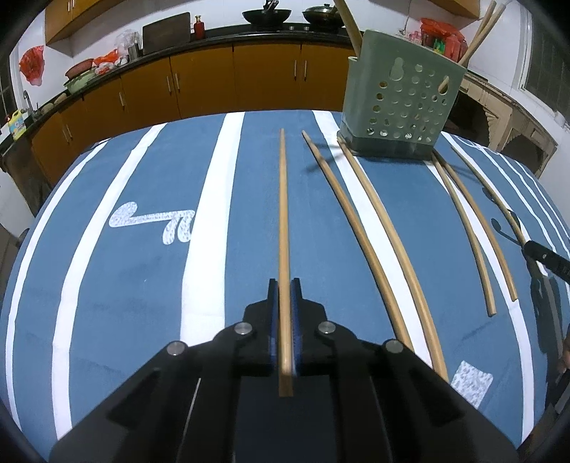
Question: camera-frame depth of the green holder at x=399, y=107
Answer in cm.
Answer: It's roughly 18.1 cm from the lens.

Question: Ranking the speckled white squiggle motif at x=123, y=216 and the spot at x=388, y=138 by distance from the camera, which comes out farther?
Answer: I think the spot at x=388, y=138.

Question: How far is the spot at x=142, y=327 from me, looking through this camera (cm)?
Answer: 11.0 cm, roughly.

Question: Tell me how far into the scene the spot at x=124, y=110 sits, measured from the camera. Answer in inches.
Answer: 40.0 in or so.

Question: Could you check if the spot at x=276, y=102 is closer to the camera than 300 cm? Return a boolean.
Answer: true

